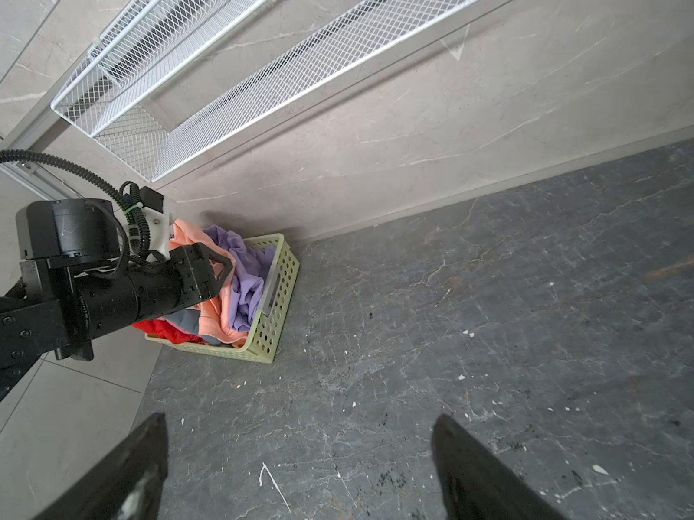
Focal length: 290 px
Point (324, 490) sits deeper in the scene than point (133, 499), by 0.286 m.
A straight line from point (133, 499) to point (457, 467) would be 0.086 m long.
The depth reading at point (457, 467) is 0.084 m.
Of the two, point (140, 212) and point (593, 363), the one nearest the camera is point (140, 212).
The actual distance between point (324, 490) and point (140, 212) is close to 0.366 m.
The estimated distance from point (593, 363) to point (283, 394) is 0.373 m.
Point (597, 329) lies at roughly 0.353 m from the camera.
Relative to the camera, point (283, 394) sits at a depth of 0.442 m.
